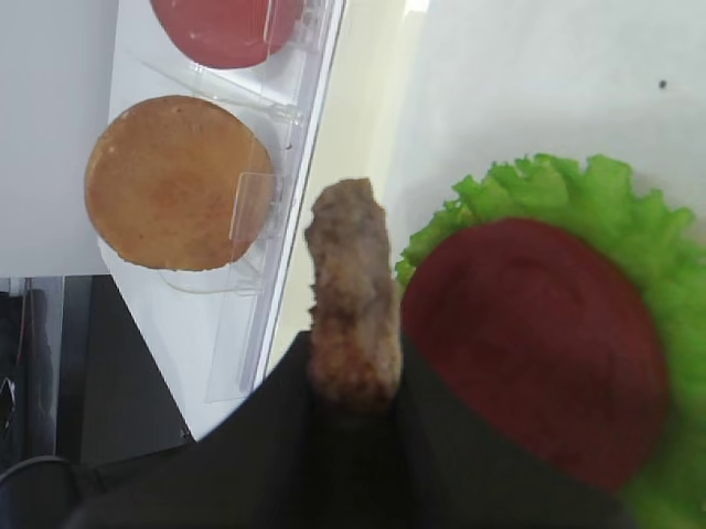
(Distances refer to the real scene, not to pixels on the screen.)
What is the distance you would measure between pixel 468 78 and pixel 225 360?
226 millimetres

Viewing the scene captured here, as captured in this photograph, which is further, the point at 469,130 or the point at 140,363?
the point at 140,363

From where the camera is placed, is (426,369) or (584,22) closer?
(426,369)

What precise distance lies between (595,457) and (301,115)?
214 millimetres

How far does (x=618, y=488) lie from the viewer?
128mm

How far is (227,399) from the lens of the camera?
35.4cm

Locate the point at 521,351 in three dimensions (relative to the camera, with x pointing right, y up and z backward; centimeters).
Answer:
(4.5, -2.8, -14.6)

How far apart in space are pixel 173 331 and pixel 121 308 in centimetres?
22.3

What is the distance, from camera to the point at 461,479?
0.062m

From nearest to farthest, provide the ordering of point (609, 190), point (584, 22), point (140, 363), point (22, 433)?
point (609, 190)
point (584, 22)
point (140, 363)
point (22, 433)

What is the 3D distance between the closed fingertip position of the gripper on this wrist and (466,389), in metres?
0.054

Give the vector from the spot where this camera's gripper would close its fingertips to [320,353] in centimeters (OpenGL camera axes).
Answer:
(-0.6, 0.8, 3.3)

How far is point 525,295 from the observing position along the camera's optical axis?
14.5 cm

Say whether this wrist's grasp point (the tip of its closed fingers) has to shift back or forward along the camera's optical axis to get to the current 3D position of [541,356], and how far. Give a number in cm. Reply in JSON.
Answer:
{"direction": "forward", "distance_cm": 1.9}

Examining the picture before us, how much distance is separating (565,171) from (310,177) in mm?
120

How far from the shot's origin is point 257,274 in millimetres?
318

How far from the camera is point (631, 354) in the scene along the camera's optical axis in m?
0.124

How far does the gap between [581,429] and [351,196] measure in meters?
0.084

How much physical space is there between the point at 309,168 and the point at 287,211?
0.066 meters

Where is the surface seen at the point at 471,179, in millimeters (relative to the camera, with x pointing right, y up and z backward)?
(35, 21, -164)

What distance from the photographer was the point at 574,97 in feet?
0.541

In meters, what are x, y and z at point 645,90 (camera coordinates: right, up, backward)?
(0.079, 0.043, -0.148)

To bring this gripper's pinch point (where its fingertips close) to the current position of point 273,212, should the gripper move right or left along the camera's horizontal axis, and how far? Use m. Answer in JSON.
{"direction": "left", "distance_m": 0.046}

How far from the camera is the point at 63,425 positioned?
846 mm

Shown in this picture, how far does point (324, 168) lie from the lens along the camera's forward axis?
23.7 centimetres

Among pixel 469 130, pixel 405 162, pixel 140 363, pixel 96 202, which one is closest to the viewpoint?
pixel 469 130

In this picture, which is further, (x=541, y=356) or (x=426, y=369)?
(x=541, y=356)
